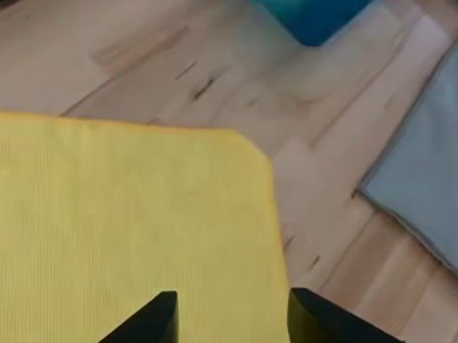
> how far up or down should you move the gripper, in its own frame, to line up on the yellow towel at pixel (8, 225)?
Move 3.7 centimetres down.
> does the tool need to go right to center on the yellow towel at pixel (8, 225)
No
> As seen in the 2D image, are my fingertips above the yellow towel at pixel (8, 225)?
No.
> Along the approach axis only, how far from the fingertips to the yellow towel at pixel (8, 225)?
Around 17.0 centimetres forward.
